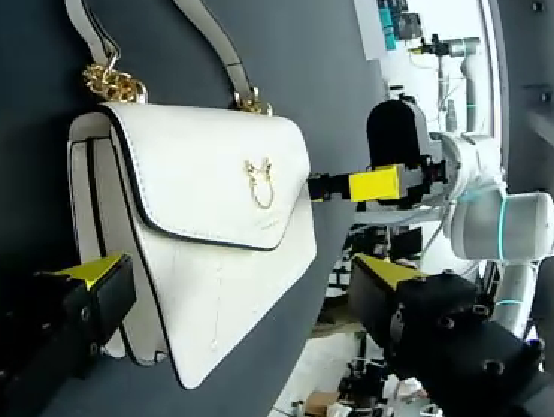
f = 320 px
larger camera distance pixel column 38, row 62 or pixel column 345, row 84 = pixel column 345, row 84
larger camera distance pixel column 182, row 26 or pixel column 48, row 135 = pixel column 182, row 26
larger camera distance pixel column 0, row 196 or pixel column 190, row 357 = pixel column 190, row 357
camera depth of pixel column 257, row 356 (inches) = 13
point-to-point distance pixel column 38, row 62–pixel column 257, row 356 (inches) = 14
